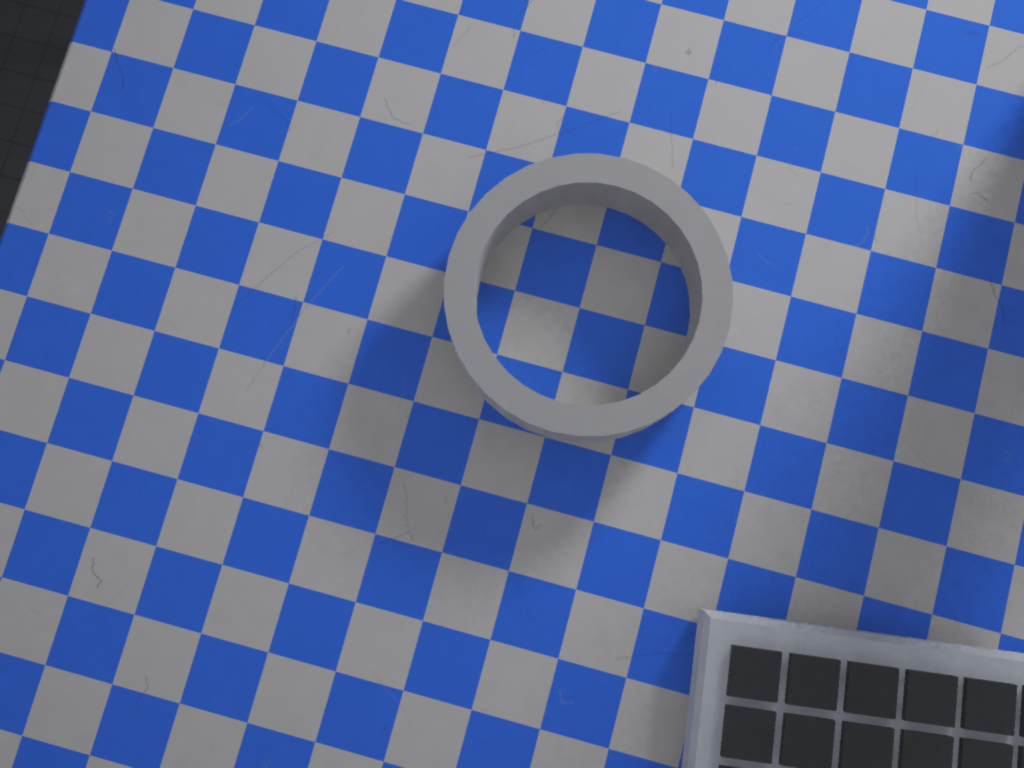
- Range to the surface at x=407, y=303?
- 36 cm
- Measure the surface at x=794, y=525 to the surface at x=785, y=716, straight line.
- 6 cm
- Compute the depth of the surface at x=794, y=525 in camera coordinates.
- 35 cm
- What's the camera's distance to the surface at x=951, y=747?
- 33 cm
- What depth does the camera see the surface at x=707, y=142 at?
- 37 cm
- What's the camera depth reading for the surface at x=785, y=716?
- 33 cm
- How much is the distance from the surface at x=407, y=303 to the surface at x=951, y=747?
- 23 cm
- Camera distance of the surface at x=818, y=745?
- 33 cm
